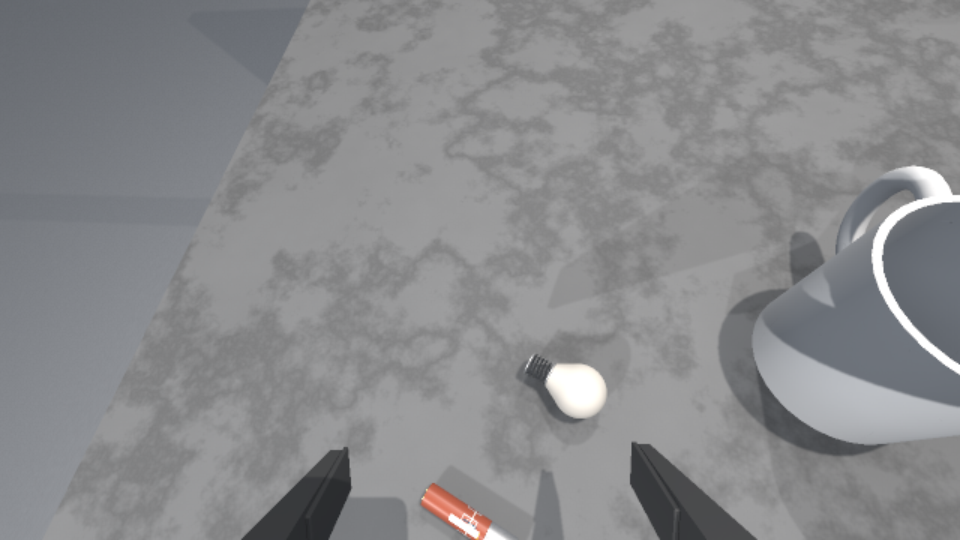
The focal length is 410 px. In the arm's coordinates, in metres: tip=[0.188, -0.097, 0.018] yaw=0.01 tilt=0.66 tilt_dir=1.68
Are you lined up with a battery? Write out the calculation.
Battery: pixel (462, 516)
Going straight down, the gripper lands at: (501, 472)
Gap right in the picture: about -0.016 m
Gap up in the picture: about -0.017 m
Picture right, in the arm's axes = (cos(yaw), sin(yaw)) = (cos(0.01), sin(0.01)) = (1.000, 0.010)
Picture up, in the arm's axes = (-sin(yaw), cos(yaw)) = (-0.010, 1.000)
Move = gap right * picture right + gap up * picture up = -0.016 * (1.000, 0.010) + (-0.017) * (-0.010, 1.000) = (-0.016, -0.017) m
New position = tip + move = (0.188, -0.097) + (-0.016, -0.017) = (0.172, -0.114) m
Distance to move = sqrt((-0.016)^2 + (-0.017)^2) = 0.023 m
Lined up (within 0.02 m)? 0.023 >= 0.02, so no
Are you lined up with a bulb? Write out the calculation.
Bulb: pixel (570, 386)
Going straight down, the gripper lands at: (501, 472)
Gap right in the picture: about 0.034 m
Gap up in the picture: about 0.034 m
Picture right, in the arm's axes = (cos(yaw), sin(yaw)) = (cos(0.01), sin(0.01)) = (1.000, 0.010)
Picture up, in the arm's axes = (-sin(yaw), cos(yaw)) = (-0.010, 1.000)
Move = gap right * picture right + gap up * picture up = 0.034 * (1.000, 0.010) + 0.034 * (-0.010, 1.000) = (0.034, 0.034) m
New position = tip + move = (0.188, -0.097) + (0.034, 0.034) = (0.222, -0.063) m
Distance to move = sqrt(0.034^2 + 0.034^2) = 0.048 m
Lined up (within 0.02 m)? 0.048 >= 0.02, so no
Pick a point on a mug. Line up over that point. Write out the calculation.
Mug: pixel (860, 330)
Going straight down, the gripper lands at: (501, 472)
Gap right in the picture: about 0.130 m
Gap up in the picture: about 0.041 m
Picture right, in the arm's axes = (cos(yaw), sin(yaw)) = (cos(0.01), sin(0.01)) = (1.000, 0.010)
Picture up, in the arm's axes = (-sin(yaw), cos(yaw)) = (-0.010, 1.000)
Move = gap right * picture right + gap up * picture up = 0.130 * (1.000, 0.010) + 0.041 * (-0.010, 1.000) = (0.130, 0.042) m
New position = tip + move = (0.188, -0.097) + (0.130, 0.042) = (0.318, -0.055) m
Distance to move = sqrt(0.130^2 + 0.042^2) = 0.137 m
Lined up before moving (within 0.02 m)? 0.137 >= 0.02, so no
